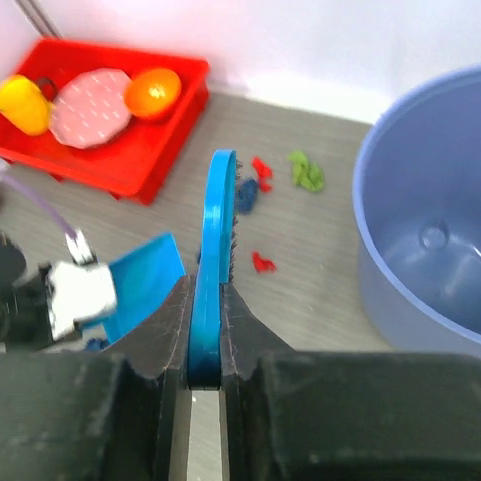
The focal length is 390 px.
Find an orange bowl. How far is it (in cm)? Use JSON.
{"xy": [153, 92], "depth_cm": 74.5}
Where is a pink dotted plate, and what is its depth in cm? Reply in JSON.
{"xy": [90, 112], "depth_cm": 80.6}
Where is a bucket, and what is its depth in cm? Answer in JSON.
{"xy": [443, 177], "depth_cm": 46.0}
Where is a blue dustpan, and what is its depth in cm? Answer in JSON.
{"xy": [148, 271], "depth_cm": 49.0}
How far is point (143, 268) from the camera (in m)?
0.491
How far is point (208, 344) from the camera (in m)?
0.105
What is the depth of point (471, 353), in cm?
29.2
